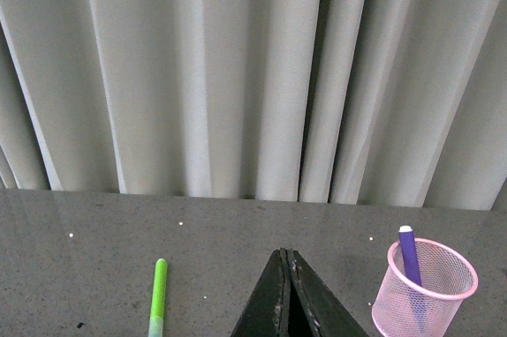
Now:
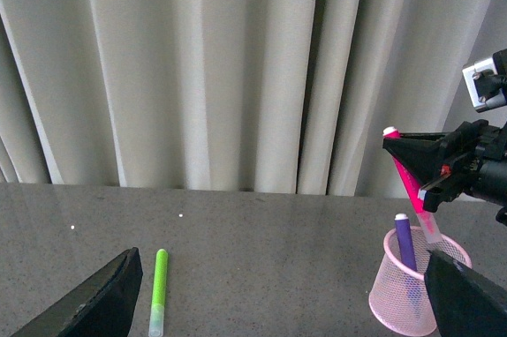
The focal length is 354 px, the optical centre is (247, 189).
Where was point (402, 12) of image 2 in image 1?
[406, 20]
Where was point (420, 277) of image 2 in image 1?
[425, 292]
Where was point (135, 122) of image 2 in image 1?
[135, 128]
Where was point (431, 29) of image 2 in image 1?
[436, 37]
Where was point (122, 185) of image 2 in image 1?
[122, 192]
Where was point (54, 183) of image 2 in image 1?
[53, 189]
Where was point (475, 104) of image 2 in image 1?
moved
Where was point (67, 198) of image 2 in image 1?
[66, 204]
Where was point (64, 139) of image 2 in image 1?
[64, 145]
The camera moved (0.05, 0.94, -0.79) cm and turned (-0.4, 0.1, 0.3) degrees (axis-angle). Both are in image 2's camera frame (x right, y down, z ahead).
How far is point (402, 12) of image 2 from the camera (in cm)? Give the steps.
Match in image 1: (406, 20)
Lens distortion: small
With the camera's turn undone = (406, 20) rotated by (0.4, -0.1, -0.3) degrees = (405, 16)
Disparity in y = 16 - 12 = 4 px, too small to triangulate
Depth: about 50.9 cm
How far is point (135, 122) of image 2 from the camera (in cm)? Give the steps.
Match in image 1: (135, 128)
Lens distortion: small
With the camera's turn undone = (135, 128) rotated by (0.4, -0.1, -0.3) degrees = (134, 126)
Disparity in y = 126 - 122 = 4 px, too small to triangulate
Depth: about 59.4 cm
